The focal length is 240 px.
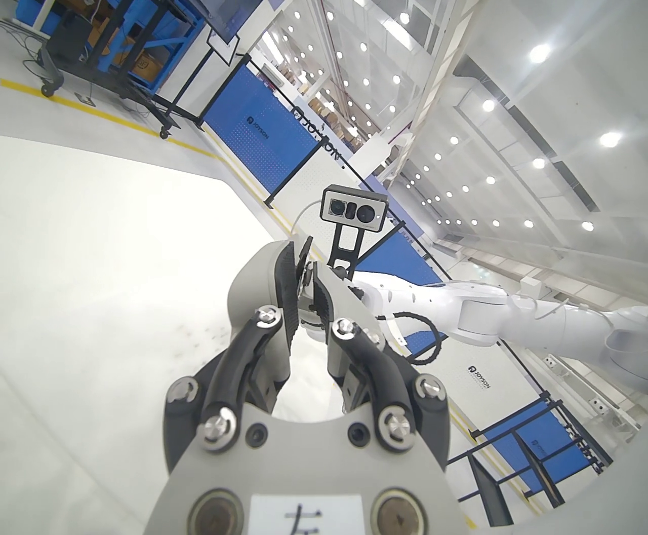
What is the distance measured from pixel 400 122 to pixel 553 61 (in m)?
3.367

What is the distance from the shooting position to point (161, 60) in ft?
7.698

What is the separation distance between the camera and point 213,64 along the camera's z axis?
106.72 inches

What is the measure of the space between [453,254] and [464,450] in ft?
15.993

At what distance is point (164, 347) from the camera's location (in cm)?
27.4

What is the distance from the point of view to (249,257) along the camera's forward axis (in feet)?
1.878

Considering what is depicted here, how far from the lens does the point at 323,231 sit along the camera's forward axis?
3274 mm

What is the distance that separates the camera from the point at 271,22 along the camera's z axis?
2.747 meters

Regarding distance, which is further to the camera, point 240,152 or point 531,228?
point 531,228

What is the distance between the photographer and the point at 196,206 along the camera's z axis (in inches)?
20.69

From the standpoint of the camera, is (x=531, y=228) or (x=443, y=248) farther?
(x=443, y=248)

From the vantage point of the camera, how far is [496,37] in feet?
9.539

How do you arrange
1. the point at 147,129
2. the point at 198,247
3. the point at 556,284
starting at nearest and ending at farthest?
the point at 198,247
the point at 147,129
the point at 556,284

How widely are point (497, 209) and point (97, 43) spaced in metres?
7.187

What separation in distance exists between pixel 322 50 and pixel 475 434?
9.069 m

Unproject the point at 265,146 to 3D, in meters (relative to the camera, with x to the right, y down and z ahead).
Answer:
(-0.650, -1.603, 3.150)

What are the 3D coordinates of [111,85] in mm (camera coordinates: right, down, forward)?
(-1675, -1495, 1824)
